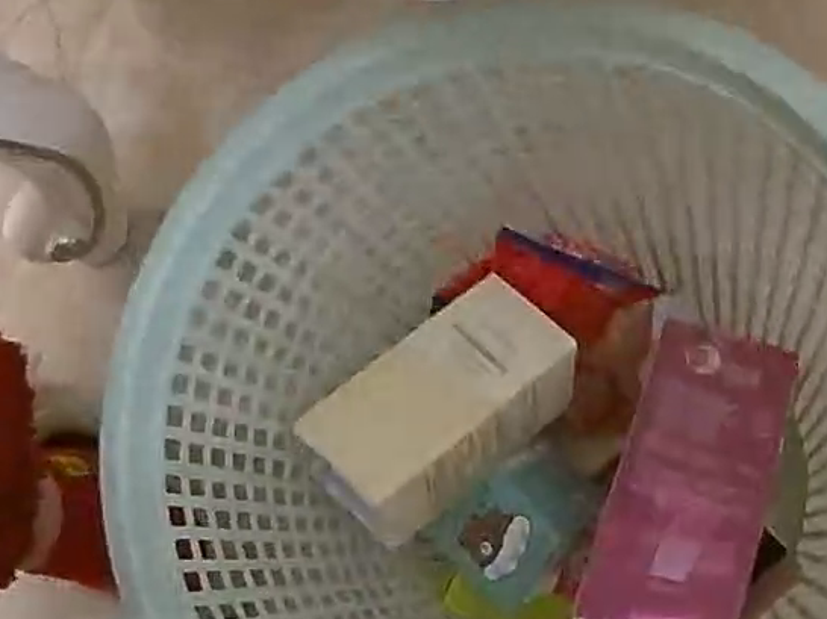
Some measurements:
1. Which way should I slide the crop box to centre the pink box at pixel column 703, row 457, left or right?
right
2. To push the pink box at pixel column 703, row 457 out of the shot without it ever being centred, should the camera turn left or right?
left
